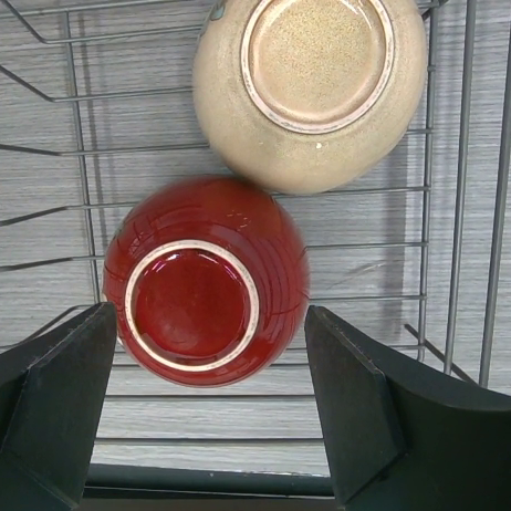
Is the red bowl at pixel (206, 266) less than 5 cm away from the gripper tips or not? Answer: yes
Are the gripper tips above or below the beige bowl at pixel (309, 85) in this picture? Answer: below
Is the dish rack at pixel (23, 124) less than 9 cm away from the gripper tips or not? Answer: no
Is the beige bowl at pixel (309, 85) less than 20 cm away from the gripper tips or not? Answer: yes
